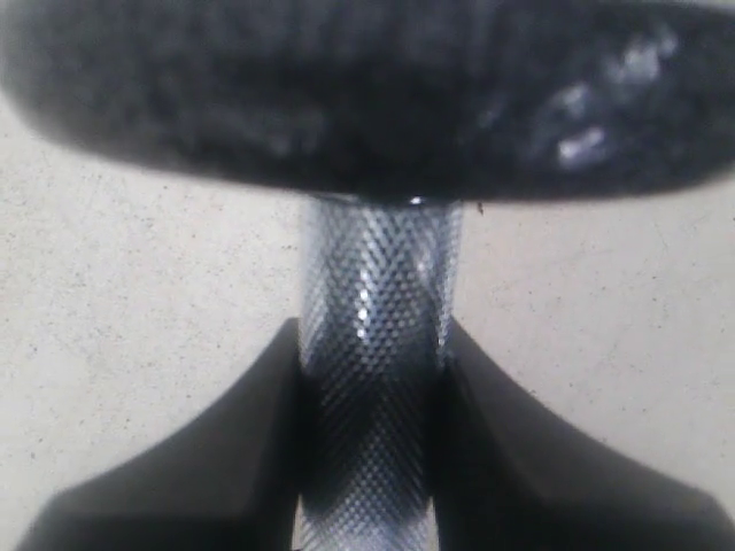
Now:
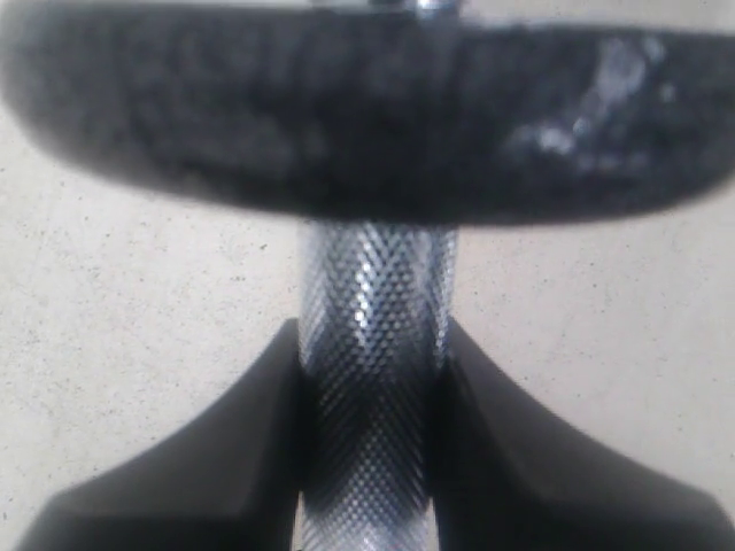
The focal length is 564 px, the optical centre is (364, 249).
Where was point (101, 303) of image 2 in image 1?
[151, 255]
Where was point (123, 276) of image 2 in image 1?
[176, 230]
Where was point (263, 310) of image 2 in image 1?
hidden
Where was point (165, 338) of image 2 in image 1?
[211, 297]
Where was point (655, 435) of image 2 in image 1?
[696, 460]
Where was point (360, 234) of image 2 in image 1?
moved
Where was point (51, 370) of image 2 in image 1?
[94, 315]
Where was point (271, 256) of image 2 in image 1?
hidden
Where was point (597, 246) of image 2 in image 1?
[662, 259]
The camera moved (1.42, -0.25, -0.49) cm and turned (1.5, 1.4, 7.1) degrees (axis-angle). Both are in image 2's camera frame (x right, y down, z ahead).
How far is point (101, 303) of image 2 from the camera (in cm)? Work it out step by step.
Match in image 1: (151, 255)
Lens distortion: small
Corrected for the turn = (151, 255) rotated by (-1.5, -1.4, -7.1) degrees = (138, 297)
Parallax in x = 138 − 101 = 37 px
Pixels from centre = 138 − 364 = -226 px
Depth = (focal length × move right − pixels from centre × move ahead) ÷ parallax = (564 × 1.42 − (-226) × (-0.49)) ÷ 37 = (800.88 − 110.74) ÷ 37 = 690.14 ÷ 37 = 18.7 cm
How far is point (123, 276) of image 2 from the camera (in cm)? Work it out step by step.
Match in image 1: (176, 230)
Lens distortion: small
Corrected for the turn = (176, 230) rotated by (-1.5, -1.4, -7.1) degrees = (161, 269)
Parallax in x = 161 − 123 = 38 px
Pixels from centre = 161 − 364 = -203 px
Depth = (focal length × move right − pixels from centre × move ahead) ÷ parallax = (564 × 1.42 − (-203) × (-0.49)) ÷ 38 = (800.88 − 99.47) ÷ 38 = 701.41 ÷ 38 = 18.5 cm
